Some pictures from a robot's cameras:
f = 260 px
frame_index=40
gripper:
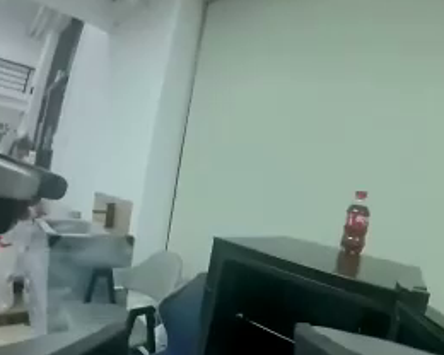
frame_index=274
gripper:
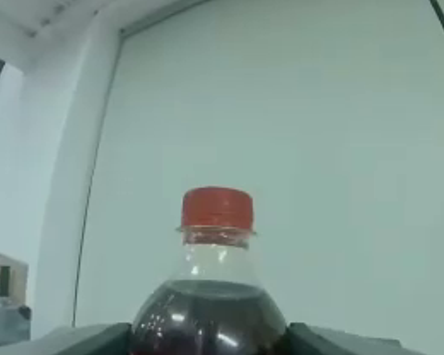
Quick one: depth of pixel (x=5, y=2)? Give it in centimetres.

151 centimeters.

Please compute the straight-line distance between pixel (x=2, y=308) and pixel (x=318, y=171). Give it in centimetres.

140 centimeters.

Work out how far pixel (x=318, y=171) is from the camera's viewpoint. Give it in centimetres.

81 centimeters.

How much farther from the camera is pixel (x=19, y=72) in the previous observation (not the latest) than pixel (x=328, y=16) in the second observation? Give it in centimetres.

476 centimeters.

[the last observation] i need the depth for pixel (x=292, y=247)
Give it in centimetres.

78 centimeters.

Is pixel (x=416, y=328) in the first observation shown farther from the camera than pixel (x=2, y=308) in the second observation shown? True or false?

False.

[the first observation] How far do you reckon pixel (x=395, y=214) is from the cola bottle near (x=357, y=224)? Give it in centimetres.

42 centimeters.

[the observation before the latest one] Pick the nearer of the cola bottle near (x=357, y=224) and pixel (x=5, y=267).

The cola bottle near (x=357, y=224).

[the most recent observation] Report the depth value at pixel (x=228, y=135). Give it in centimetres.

100 centimeters.

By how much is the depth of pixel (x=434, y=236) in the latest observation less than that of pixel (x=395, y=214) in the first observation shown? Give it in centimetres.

24 centimeters.

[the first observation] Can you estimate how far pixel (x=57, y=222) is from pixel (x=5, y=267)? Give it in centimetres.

50 centimeters.

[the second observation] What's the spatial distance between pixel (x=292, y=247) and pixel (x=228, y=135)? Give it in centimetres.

49 centimeters.

